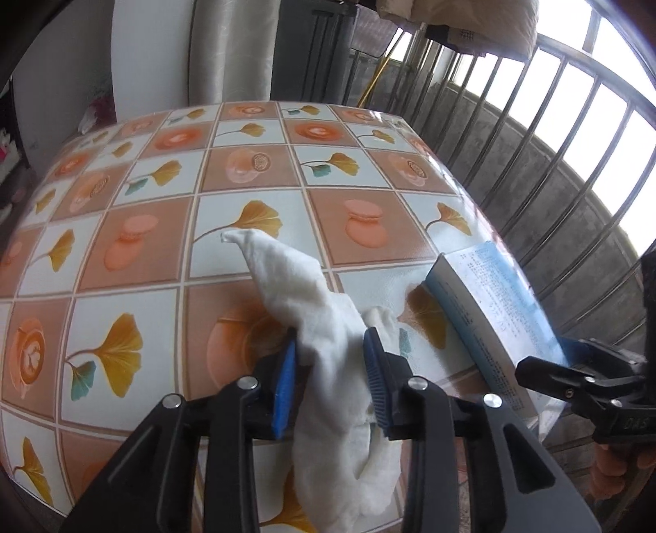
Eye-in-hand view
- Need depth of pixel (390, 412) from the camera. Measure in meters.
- 0.07 meters
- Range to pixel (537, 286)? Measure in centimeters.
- 70 centimeters
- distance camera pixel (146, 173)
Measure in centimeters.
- 20 centimeters
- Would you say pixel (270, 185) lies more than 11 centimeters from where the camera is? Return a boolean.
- true
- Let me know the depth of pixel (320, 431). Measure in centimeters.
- 10 centimeters
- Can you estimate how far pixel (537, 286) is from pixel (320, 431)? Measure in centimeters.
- 99 centimeters
